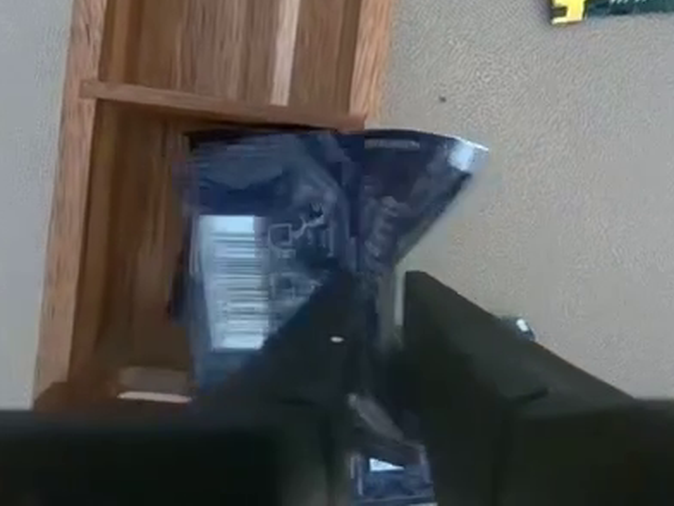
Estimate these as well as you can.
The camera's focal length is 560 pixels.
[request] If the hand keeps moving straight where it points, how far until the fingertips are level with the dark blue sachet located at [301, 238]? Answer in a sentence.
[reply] The axial distance from the jaws to the dark blue sachet located at [301, 238] is 1.3 centimeters.
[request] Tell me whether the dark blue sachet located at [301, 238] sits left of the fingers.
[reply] yes
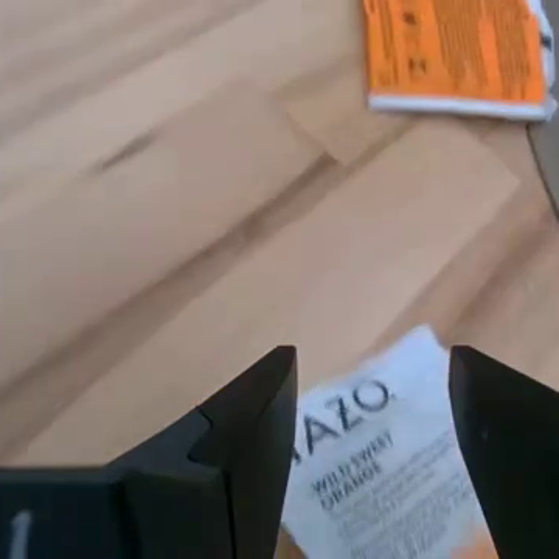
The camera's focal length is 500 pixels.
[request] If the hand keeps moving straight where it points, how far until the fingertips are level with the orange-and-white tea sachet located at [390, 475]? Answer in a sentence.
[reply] The axial distance from the jaws to the orange-and-white tea sachet located at [390, 475] is 1.3 centimeters.
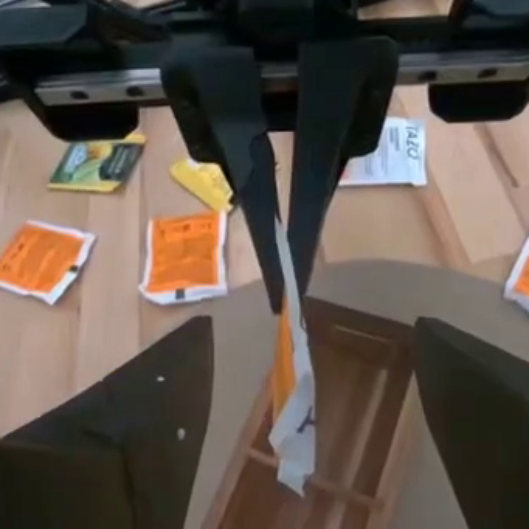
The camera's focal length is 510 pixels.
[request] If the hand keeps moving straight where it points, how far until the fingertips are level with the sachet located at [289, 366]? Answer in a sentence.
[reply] The axial distance from the jaws to the sachet located at [289, 366] is 1.4 centimeters.
